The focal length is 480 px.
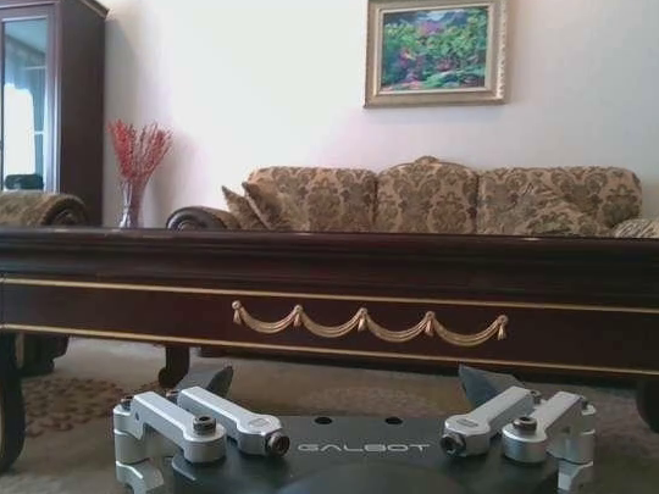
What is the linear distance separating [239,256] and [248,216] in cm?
143.8

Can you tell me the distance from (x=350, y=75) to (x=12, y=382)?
250.3 cm

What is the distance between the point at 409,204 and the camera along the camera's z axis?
2.541 meters

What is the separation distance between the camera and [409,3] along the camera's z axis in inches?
112.45

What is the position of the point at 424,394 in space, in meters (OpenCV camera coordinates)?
(0.325, 0.509, 1.625)

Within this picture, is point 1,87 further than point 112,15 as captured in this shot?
No

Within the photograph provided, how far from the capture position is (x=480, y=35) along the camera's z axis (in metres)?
2.774

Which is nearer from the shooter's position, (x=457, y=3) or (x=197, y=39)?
(x=457, y=3)

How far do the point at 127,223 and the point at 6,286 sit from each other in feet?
6.954

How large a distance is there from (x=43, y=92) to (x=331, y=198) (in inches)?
76.88

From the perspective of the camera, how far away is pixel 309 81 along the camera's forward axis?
2.987 meters

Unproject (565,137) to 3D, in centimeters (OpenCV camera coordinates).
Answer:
(131.6, -61.2, 268.5)

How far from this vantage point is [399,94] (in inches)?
113.06

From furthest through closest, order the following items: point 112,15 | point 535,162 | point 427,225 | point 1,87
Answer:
point 112,15 > point 1,87 > point 535,162 > point 427,225

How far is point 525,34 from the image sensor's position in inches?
107.75

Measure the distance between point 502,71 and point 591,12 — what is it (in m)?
0.552

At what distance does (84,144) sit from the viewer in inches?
121.57

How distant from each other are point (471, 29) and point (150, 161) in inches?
83.15

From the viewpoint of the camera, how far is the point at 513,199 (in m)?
2.383

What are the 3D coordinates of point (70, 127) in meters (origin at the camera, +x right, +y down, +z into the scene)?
(-1.618, -0.746, 2.966)

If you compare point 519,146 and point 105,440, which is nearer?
point 105,440

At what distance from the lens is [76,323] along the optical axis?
89.6cm

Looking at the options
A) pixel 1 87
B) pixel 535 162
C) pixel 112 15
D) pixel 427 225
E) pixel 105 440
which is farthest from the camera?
pixel 112 15
